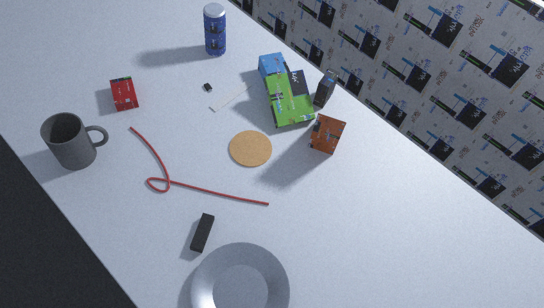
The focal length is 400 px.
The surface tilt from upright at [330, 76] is 90°.
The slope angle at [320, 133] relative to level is 90°.
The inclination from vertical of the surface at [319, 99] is 0°.
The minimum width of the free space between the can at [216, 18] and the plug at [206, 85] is 4 in.
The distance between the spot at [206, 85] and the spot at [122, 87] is 8 in.
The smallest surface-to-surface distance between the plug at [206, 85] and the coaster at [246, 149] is 6 in.
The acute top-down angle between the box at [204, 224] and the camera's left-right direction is 75°.
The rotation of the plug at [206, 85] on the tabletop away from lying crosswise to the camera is 58°.
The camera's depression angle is 58°.
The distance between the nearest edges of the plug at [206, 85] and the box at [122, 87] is 6 in.
